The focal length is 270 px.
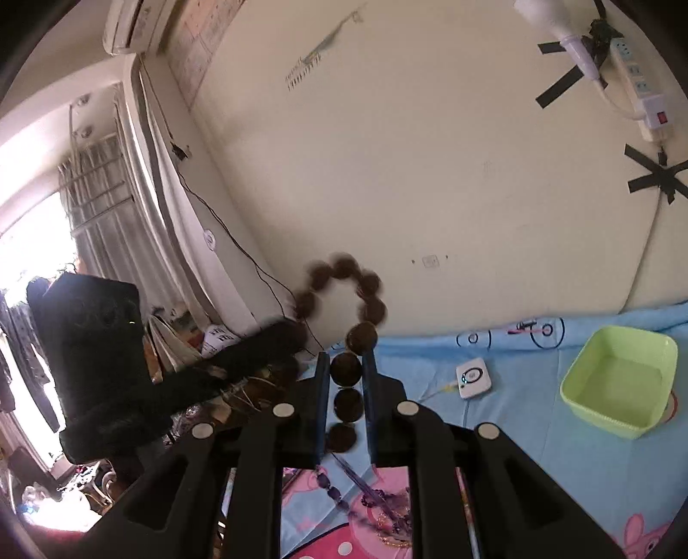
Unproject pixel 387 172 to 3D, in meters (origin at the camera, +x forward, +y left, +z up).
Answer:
(0.456, -0.078, 0.225)

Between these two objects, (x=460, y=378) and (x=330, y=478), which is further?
(x=460, y=378)

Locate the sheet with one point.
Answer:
(563,459)

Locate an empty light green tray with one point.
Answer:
[572,387]

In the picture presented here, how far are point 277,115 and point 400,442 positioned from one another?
684 mm

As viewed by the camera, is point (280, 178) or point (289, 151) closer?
point (289, 151)

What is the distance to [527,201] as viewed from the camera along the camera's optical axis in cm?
32.2

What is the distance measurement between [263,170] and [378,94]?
40.3cm

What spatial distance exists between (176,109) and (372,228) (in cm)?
93.1

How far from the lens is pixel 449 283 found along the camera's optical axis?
498 millimetres

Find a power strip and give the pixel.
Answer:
(637, 86)

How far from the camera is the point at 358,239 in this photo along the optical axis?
588 millimetres

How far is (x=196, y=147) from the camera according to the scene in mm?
735

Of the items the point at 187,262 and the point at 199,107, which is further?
the point at 187,262

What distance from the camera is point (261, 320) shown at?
0.84 meters

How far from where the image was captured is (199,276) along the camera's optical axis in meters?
0.98

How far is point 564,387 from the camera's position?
280 mm

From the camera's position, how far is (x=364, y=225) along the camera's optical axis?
0.56m

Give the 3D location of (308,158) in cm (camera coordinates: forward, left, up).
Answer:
(54.5, 8.5, 30.7)

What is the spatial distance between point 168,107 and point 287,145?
67.0 centimetres

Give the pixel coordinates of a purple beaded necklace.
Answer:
[331, 492]
